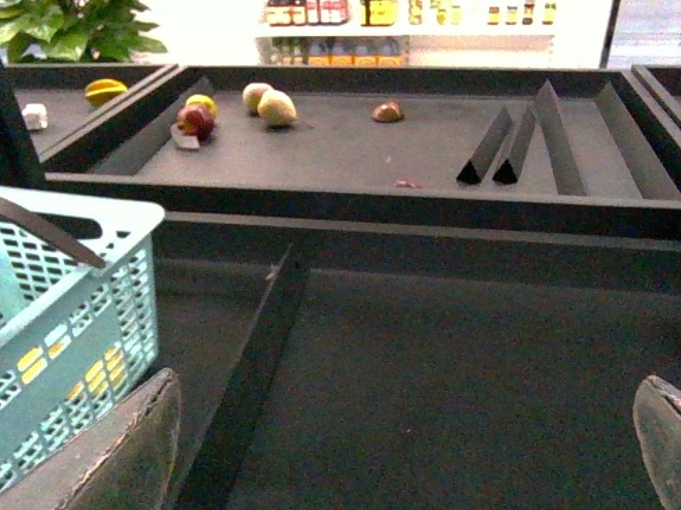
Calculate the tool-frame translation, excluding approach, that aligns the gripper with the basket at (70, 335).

Left by 24.9cm, down by 20.4cm.

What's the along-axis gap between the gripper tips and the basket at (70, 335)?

28.8cm.

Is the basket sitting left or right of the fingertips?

Left.

